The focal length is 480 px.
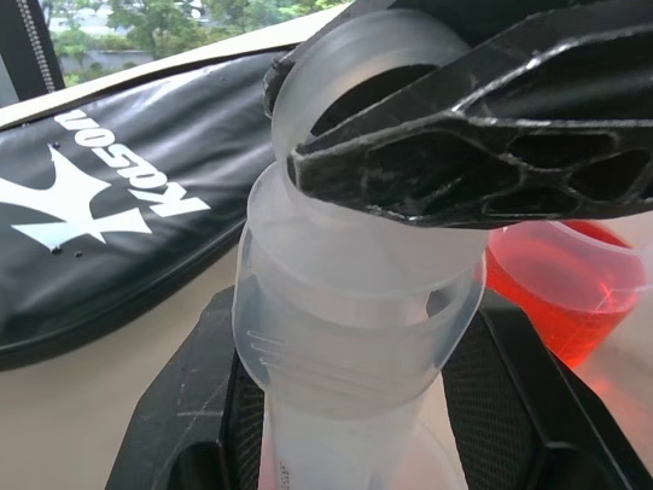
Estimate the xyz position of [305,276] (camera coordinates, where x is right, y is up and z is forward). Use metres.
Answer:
(-0.003, -0.004, 0.064)

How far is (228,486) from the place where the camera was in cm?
6.0

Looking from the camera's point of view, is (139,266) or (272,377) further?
(139,266)

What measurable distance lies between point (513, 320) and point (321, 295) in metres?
0.032

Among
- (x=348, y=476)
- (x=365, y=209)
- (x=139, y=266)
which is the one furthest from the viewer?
(x=139, y=266)

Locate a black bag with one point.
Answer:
[77, 215]

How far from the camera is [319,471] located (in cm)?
8.9

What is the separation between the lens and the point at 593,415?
6.0 cm

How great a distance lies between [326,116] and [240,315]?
0.103ft

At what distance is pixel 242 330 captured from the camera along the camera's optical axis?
7.1 centimetres

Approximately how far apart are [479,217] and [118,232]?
22.6 cm

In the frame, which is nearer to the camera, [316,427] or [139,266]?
[316,427]

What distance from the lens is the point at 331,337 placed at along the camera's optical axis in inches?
2.59

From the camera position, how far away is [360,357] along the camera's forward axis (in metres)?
0.067

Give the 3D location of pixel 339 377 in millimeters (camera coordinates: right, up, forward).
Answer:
(2, -19, 68)

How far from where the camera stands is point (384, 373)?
2.73 inches

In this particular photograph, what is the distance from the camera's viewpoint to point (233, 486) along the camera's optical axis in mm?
60
